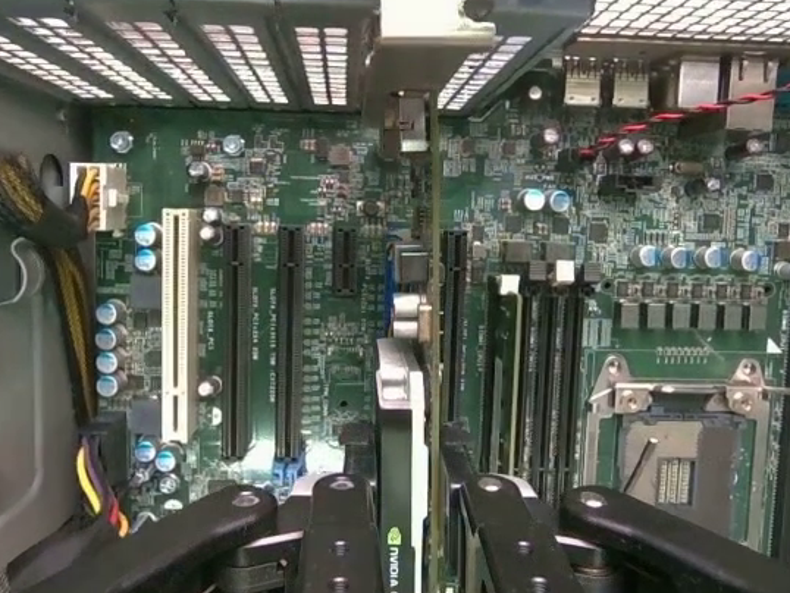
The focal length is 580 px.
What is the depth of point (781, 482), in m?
0.23
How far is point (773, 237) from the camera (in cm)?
22.9
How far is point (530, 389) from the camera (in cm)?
22.7
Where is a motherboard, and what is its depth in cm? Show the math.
Position in the image: (615, 308)
Endpoints: (98, 304), (789, 327)
Size in pixels = √((789 - 98)² + (327 - 304)²) = 691 px
Real size ≈ 27.2 cm
Depth = focal length · real size / size in pixels = 580 · 27.2 / 691 = 22.8 cm
